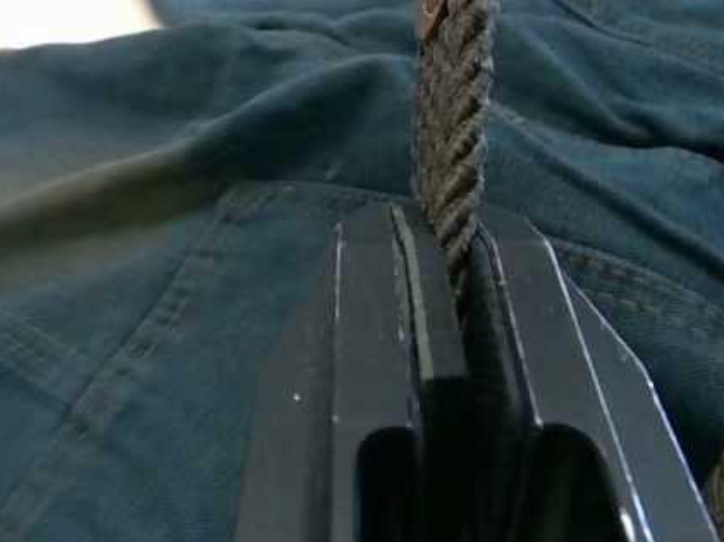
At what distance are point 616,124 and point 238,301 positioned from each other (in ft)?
0.425

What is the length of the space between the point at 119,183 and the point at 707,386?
7.71 inches

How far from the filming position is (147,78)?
291mm

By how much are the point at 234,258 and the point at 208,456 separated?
66 millimetres

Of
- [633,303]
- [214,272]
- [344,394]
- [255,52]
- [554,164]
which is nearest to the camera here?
[344,394]

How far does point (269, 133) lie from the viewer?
0.223 meters

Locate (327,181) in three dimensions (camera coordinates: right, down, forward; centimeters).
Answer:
(-1.1, -3.0, 22.1)

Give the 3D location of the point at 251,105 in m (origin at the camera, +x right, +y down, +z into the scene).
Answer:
(-0.037, -0.056, 0.226)

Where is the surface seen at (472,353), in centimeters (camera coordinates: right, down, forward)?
(1.1, 0.8, 6.9)

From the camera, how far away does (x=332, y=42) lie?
10.47 inches

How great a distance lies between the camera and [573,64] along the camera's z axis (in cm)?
22.8

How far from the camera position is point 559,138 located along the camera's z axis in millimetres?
202

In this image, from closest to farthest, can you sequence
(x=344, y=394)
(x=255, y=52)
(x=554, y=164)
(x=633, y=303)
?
(x=344, y=394)
(x=633, y=303)
(x=554, y=164)
(x=255, y=52)

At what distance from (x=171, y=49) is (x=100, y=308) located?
12.7 centimetres

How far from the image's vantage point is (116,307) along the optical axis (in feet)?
0.716

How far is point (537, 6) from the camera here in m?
0.264

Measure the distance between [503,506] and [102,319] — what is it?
18.1cm

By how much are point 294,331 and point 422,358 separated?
0.013m

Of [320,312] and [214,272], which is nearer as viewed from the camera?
[320,312]

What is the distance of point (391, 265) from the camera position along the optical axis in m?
0.070

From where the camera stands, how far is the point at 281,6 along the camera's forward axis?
328 millimetres

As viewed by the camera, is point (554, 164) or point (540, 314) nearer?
point (540, 314)

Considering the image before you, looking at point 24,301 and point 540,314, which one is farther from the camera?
point 24,301
